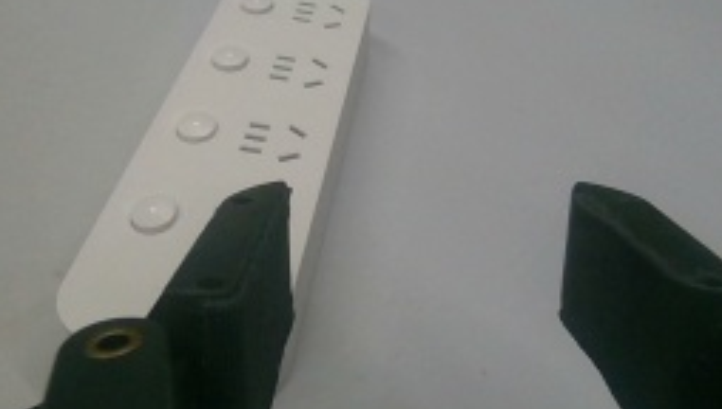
Estimate depth: the power strip at 234,129. I need it in inches. Round it. Use a full sentence. From the lens, the power strip at 234,129 is about 9 inches away.
Estimate depth: the point at 592,55. I need it in inches. Round it. Use a full sentence. From the lens, the point at 592,55 is about 14 inches away.
Estimate depth: the point at 365,370. I need it in inches. Round it. Use a full sentence. From the lens, the point at 365,370 is about 8 inches away.
Estimate depth: the point at 44,293. I need it in inches. Round it. Use a full sentence. From the lens, the point at 44,293 is about 8 inches away.
Estimate depth: the point at 345,316. I need it in inches. Round it. Use a full sentence. From the lens, the point at 345,316 is about 9 inches away.
Estimate depth: the point at 424,58. I need it in inches. Round it. Use a full sentence. From the lens, the point at 424,58 is about 13 inches away.
For this image, determine the depth of the point at 194,316. I need it in inches. Round it. Use a full sentence. The photo places the point at 194,316 at a depth of 3 inches.
Is the gap between the camera and the point at 225,364 smaller than 5.3 inches? Answer yes or no. Yes.
